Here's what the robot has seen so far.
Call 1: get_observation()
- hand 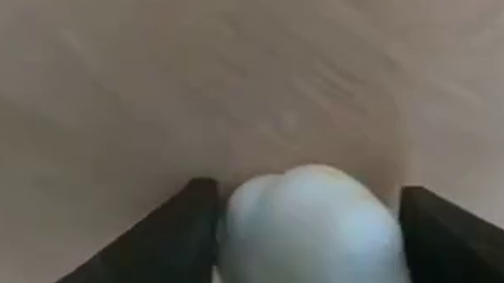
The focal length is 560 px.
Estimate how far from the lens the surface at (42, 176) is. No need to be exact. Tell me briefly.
Somewhere near 99 mm.

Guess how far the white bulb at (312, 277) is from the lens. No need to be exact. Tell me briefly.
Estimated at 90 mm.

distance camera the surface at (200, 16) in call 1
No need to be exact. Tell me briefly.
85 mm from the camera.

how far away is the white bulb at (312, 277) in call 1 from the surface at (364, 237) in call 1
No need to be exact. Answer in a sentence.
The distance is about 10 mm.

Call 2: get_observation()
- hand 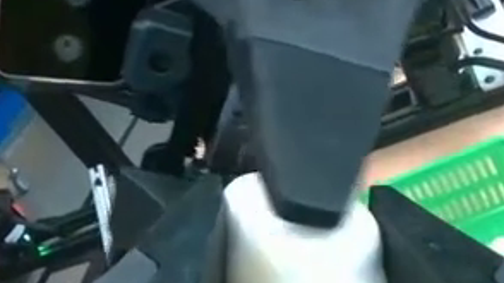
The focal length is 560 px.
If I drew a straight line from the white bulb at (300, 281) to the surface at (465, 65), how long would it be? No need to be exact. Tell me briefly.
About 469 mm apart.

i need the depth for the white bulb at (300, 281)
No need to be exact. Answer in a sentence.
Its depth is about 87 mm.

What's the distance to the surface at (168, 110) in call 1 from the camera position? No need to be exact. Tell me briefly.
Maybe 94 mm.

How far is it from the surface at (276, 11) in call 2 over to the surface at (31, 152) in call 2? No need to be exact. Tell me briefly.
3748 mm or so.

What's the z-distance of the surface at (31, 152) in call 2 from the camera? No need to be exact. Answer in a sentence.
It's 3580 mm away.

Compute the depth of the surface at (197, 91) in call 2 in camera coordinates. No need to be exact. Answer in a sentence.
The camera is 169 mm from the surface at (197, 91) in call 2.

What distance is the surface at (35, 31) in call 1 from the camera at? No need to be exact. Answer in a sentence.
I'd estimate 84 mm.

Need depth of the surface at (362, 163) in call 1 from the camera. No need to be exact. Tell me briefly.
Somewhere near 105 mm.

